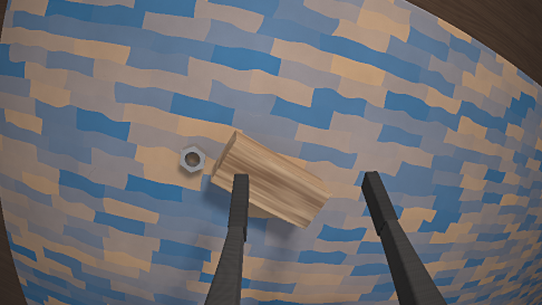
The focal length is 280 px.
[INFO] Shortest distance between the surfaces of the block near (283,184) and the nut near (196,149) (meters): 0.007
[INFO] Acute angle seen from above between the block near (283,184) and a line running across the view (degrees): 33
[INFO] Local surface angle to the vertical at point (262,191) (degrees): 90
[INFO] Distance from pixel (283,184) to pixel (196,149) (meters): 0.071
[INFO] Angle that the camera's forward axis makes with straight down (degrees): 20
